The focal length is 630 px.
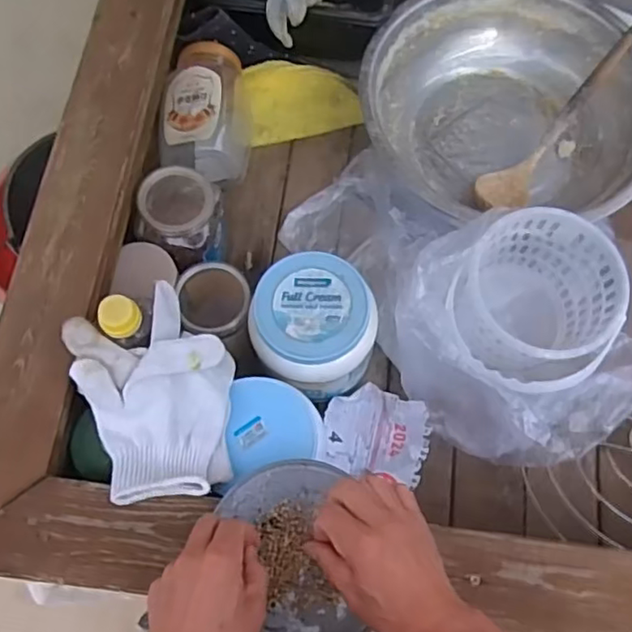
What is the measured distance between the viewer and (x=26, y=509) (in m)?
0.533

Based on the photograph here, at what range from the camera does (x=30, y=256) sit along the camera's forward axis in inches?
23.77

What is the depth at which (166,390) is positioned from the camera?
569 mm

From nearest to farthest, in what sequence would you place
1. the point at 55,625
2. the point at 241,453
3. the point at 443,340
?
the point at 241,453, the point at 443,340, the point at 55,625

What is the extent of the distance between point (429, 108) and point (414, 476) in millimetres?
528

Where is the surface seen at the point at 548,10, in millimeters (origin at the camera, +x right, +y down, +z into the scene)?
(323, -423, 869)

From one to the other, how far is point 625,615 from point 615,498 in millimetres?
249

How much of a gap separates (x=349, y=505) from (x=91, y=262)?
1.120 feet

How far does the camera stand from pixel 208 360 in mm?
567

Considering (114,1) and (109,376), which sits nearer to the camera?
(109,376)

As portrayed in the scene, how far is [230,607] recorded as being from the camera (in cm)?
42.5

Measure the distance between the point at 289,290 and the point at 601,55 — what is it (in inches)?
22.30

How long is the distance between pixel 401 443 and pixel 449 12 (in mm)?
594

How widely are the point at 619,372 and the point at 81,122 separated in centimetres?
63.1

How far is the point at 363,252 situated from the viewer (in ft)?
2.704

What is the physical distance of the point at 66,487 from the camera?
537 mm

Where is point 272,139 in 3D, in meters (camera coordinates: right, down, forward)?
(-0.061, -0.244, 0.873)

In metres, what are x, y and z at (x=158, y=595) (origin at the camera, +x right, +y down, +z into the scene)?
(-0.111, 0.197, 0.444)

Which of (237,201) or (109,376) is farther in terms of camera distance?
(237,201)

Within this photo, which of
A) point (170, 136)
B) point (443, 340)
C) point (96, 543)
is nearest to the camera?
point (96, 543)

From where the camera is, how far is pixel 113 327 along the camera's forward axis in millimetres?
544

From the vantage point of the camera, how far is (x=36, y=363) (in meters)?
0.577

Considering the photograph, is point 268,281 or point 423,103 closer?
point 268,281
